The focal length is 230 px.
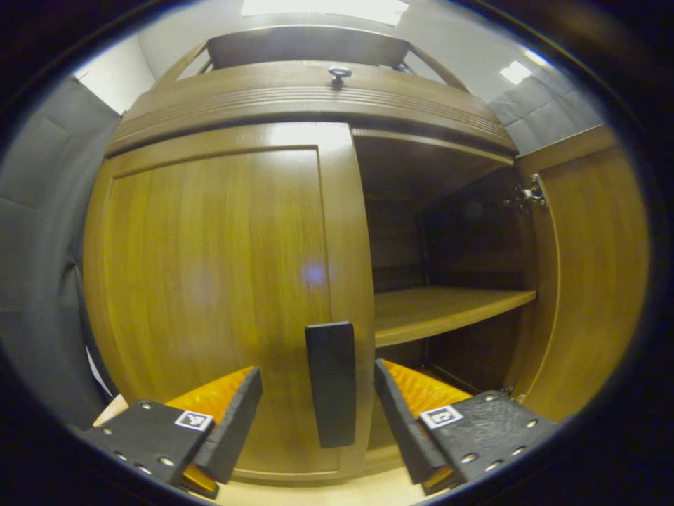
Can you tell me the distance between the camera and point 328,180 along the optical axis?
16.7cm

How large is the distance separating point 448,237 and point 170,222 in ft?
1.659

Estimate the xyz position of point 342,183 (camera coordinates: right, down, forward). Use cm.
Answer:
(0.6, -6.1, 16.9)

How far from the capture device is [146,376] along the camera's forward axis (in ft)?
0.385

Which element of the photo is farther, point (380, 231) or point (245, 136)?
point (380, 231)

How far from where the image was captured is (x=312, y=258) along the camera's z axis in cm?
15.8

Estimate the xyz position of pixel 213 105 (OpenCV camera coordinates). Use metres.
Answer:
(-0.128, -0.187, 0.168)

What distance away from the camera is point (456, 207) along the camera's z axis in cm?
43.1

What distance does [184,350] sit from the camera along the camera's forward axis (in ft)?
0.429

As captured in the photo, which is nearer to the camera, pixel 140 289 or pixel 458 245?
pixel 140 289

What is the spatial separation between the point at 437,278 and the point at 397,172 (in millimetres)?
317

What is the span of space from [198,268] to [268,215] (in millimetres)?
69

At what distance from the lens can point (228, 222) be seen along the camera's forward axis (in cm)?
15.0

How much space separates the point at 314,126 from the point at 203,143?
102 millimetres

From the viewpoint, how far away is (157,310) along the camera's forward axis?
130 mm

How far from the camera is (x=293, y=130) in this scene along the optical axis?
0.557ft

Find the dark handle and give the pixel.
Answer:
(331, 384)

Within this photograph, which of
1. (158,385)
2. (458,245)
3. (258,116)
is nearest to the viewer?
(158,385)
